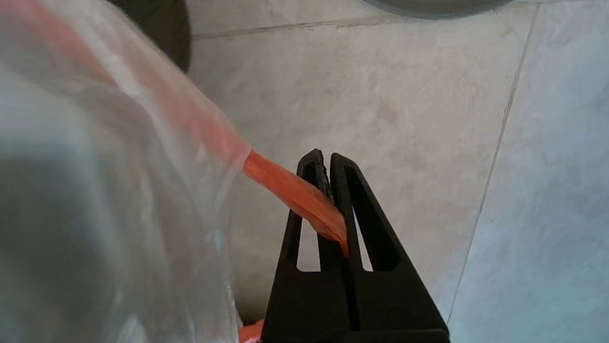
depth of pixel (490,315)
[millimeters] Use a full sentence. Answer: As far as I can tell, pixel (490,315) is 536 millimetres from the camera.
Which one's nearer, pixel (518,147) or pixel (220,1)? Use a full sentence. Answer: Checking pixel (518,147) against pixel (220,1), the one with less depth is pixel (220,1).
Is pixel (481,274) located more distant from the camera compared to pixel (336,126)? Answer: Yes
